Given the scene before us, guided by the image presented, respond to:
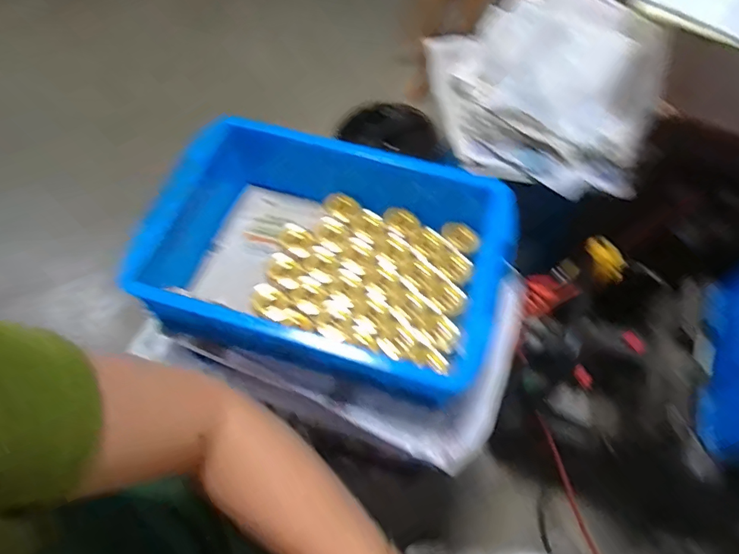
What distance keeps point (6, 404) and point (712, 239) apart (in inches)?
33.71

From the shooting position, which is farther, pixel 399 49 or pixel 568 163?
pixel 399 49

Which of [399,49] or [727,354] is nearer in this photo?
[727,354]

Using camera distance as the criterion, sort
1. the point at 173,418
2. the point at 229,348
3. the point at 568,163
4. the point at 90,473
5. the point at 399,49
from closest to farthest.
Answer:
the point at 90,473
the point at 173,418
the point at 229,348
the point at 568,163
the point at 399,49

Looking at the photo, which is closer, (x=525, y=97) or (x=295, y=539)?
(x=295, y=539)

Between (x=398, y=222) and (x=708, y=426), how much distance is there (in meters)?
0.469

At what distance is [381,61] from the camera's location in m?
1.718

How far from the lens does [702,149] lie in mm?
669

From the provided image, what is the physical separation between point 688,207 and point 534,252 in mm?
241

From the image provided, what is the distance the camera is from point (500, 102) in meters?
0.771

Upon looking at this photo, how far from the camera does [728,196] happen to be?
2.217 feet

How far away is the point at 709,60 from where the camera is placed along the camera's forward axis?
0.621 meters

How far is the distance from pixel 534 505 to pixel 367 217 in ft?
2.510

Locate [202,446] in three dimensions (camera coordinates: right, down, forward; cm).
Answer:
(-10.7, 10.9, 29.8)

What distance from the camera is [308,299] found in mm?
515

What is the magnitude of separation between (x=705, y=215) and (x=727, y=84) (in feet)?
0.621

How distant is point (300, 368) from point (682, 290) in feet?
2.016

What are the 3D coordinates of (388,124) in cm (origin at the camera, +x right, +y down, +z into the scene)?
(5.0, -40.1, 122.1)

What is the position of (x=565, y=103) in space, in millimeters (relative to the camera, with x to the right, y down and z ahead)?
(348, -309, 826)

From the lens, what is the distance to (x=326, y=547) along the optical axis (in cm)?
30.5

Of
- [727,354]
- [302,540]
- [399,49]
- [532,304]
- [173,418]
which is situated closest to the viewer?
[173,418]

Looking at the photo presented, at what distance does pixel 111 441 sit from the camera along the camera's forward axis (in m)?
0.243

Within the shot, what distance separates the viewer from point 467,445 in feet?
1.491
